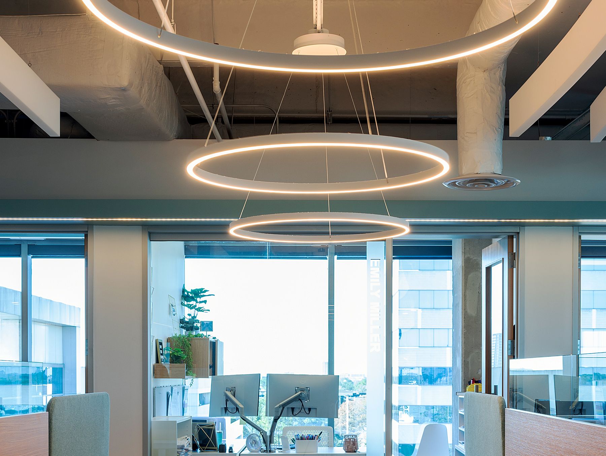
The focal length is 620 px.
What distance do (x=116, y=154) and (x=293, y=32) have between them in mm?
2083

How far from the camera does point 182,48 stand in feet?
6.91

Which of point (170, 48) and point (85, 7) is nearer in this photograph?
point (170, 48)

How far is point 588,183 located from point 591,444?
386cm

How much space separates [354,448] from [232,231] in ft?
7.64

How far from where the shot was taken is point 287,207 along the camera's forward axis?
19.9ft

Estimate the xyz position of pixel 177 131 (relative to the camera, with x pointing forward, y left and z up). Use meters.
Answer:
(5.78, 1.16, 0.90)

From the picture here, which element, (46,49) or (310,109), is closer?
(46,49)

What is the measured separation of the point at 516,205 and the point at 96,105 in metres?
3.89

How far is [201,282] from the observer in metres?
6.46

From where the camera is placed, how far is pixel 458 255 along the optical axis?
9.34m

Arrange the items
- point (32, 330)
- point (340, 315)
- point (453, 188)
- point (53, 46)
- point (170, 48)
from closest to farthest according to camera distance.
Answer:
point (170, 48) < point (53, 46) < point (453, 188) < point (340, 315) < point (32, 330)

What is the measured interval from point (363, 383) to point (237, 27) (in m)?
3.68

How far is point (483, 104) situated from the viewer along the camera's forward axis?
4.66 m

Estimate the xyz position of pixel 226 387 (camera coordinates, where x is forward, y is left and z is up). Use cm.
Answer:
(537, 66, -138)

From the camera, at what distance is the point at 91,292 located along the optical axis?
245 inches

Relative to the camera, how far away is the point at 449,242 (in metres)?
9.99

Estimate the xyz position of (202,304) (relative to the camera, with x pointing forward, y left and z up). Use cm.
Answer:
(644, 104, -79)

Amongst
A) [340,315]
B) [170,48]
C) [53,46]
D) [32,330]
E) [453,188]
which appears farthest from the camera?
[32,330]

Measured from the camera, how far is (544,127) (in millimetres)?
7000

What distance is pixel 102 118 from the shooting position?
4855 millimetres

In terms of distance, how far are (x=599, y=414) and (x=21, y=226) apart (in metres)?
5.64

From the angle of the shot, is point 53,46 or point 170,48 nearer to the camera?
point 170,48
